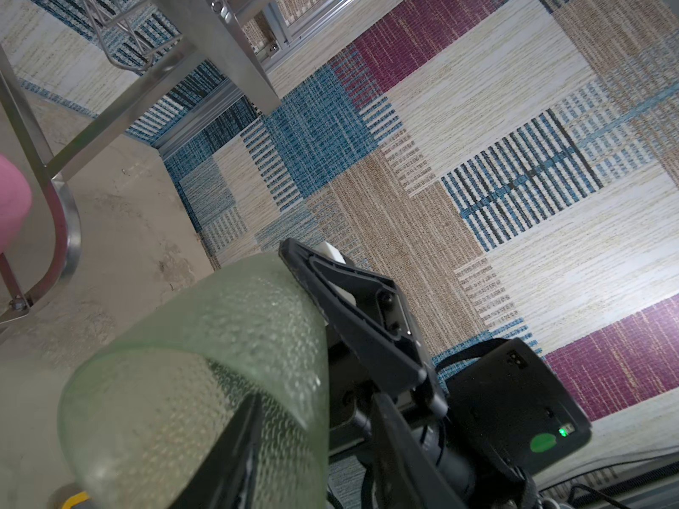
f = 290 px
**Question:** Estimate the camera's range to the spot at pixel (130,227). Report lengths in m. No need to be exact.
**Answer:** ~0.45m.

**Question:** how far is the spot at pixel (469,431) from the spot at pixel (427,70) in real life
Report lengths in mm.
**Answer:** ~602mm.

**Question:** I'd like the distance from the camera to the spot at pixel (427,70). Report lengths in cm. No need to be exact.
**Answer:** ~58cm.

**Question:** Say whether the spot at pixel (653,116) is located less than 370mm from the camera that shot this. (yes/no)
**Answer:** No.

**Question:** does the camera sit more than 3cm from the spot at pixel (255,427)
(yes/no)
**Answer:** Yes.

